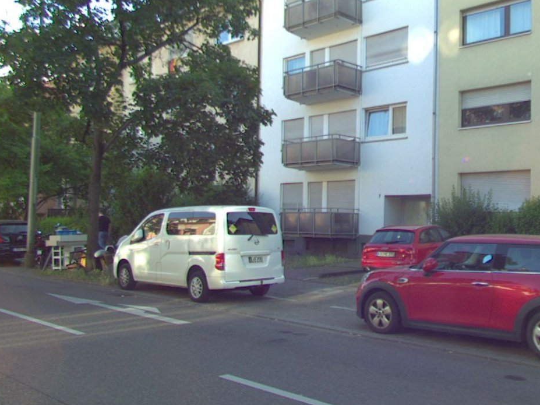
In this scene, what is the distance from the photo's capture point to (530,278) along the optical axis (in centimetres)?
656

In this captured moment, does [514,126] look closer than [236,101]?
No

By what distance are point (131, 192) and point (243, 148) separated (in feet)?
29.5

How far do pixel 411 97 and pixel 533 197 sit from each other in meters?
5.95

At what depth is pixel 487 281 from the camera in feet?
22.8

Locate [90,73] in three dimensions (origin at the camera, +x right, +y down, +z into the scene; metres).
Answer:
(-4.05, -2.88, 13.88)

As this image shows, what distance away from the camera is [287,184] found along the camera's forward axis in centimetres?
2557

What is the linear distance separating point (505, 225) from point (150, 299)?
1072 centimetres

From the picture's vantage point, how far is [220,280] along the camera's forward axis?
35.8 feet

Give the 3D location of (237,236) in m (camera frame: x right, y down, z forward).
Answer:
(-0.57, 0.62, 11.14)

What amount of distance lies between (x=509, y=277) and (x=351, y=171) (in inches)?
638

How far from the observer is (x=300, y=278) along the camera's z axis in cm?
1590

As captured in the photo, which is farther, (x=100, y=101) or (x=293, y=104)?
(x=293, y=104)

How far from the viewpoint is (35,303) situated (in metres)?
11.1

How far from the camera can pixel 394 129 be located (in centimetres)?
2181

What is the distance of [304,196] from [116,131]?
1027 centimetres

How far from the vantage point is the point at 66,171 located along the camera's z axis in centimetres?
2924

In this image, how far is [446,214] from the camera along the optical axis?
1810cm

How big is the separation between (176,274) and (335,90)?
12.3 m

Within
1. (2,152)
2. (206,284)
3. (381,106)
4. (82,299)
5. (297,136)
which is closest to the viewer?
(206,284)

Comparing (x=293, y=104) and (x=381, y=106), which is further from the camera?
(x=293, y=104)

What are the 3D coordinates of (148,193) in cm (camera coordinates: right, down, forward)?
(-408, -30, 2065)

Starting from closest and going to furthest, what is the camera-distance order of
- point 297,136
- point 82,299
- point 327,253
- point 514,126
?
point 82,299 → point 514,126 → point 327,253 → point 297,136
